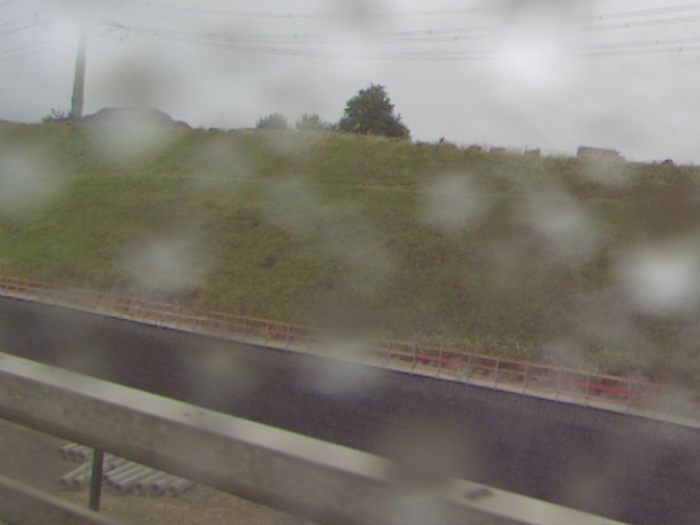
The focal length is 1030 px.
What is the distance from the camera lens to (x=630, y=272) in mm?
52699

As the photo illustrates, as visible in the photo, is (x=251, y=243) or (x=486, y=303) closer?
(x=486, y=303)

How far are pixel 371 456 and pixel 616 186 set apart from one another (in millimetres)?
26635

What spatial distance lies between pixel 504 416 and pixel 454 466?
3.50 m

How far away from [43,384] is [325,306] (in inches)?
919

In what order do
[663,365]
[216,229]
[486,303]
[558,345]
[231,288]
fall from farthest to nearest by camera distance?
[216,229] → [231,288] → [486,303] → [558,345] → [663,365]

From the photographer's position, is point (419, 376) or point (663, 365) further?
point (419, 376)

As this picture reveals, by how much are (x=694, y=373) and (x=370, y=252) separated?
27912 millimetres

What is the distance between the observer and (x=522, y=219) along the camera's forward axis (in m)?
62.6

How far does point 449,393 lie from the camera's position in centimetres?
4837

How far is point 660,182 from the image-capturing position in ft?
212

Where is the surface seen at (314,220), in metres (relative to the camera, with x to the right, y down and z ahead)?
(-2.22, -2.81, 75.01)

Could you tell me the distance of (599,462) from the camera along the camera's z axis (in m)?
42.0

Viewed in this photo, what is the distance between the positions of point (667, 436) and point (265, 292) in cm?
3317

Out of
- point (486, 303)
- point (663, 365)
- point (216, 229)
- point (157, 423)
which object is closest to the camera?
point (663, 365)

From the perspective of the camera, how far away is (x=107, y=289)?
79.6m

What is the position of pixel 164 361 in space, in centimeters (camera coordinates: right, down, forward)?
(-1077, 576, 6544)

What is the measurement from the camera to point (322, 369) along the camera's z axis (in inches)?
2166

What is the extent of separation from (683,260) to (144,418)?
33876mm

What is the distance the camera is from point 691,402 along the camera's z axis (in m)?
39.2

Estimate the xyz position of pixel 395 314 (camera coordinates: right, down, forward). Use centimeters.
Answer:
(268, 282, 5822)

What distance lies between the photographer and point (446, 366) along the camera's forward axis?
160 ft
